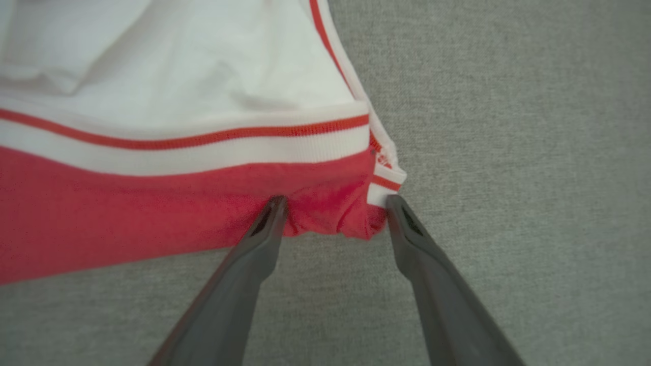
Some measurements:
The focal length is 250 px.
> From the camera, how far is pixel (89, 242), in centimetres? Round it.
around 8 centimetres
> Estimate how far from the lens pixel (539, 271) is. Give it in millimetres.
around 114 millimetres
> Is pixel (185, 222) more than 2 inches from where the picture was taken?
yes
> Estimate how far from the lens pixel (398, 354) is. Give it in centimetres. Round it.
around 10 centimetres
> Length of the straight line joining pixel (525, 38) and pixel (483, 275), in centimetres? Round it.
around 12 centimetres
